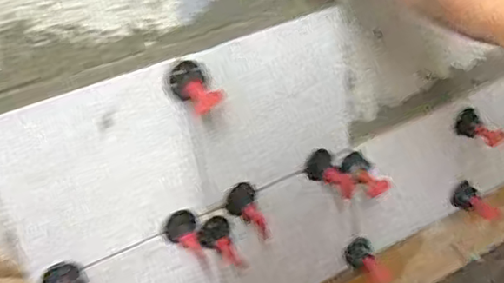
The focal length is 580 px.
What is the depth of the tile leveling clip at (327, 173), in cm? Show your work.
Opposite edges: (306, 159), (355, 187)
Actual span ≈ 5.1 cm
Span in the image = √((355 − 306)² + (187 − 159)²) = 56 px
Depth = focal length × actual span ÷ span in the image = 580 × 5.1 ÷ 56 = 52.8 cm
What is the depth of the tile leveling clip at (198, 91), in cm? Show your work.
Opposite edges: (174, 64), (211, 111)
Actual span ≈ 4.3 cm
Span in the image = √((211 − 174)² + (111 − 64)²) = 60 px
Depth = focal length × actual span ÷ span in the image = 580 × 4.3 ÷ 60 = 41.6 cm
